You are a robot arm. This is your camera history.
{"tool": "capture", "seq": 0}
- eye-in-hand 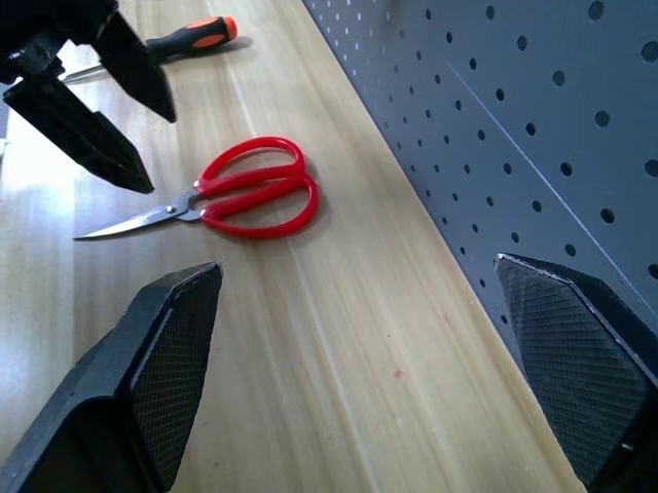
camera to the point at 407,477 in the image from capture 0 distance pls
~7.7 in
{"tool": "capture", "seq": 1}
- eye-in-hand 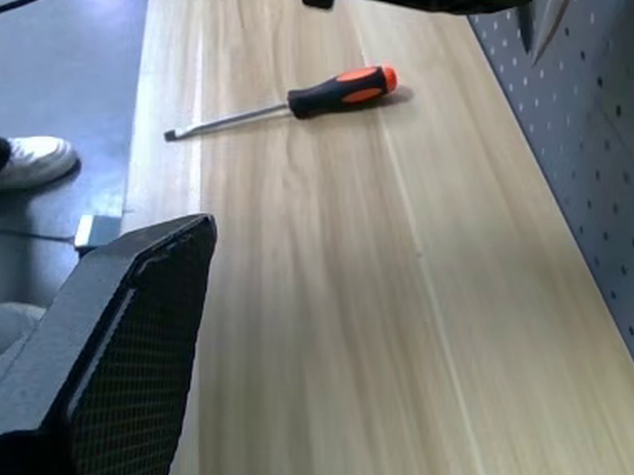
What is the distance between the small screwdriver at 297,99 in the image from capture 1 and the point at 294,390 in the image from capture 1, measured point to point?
~9.1 in
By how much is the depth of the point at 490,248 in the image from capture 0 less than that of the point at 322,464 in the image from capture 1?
4.4 in
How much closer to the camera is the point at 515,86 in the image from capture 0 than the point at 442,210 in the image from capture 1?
10.2 in
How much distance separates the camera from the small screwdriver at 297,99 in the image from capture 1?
~19.7 in
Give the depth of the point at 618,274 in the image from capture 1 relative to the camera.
~13.9 in
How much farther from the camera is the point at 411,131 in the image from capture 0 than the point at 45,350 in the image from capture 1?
8.4 in
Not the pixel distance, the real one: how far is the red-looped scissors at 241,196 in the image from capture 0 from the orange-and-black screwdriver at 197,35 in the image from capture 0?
~7.7 in
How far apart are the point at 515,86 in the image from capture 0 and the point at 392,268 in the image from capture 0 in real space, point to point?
~5.0 in
